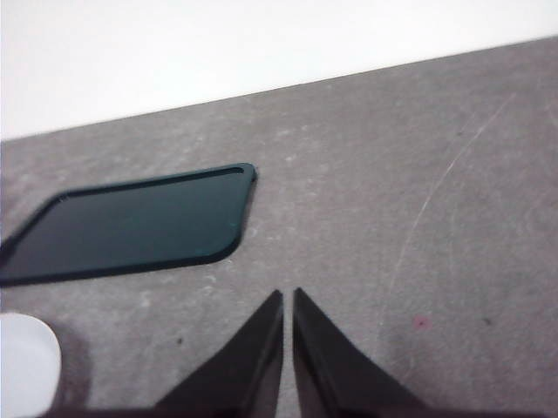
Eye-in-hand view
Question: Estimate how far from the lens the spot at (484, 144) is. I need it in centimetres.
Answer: roughly 39.6 cm

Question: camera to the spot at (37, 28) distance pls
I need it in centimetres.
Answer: roughly 65.7 cm

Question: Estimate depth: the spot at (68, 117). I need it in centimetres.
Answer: roughly 74.3 cm

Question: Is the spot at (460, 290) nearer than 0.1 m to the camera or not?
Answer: no

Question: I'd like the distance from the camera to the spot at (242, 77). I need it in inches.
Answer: roughly 27.0 in

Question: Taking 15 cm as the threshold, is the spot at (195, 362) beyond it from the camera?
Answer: yes

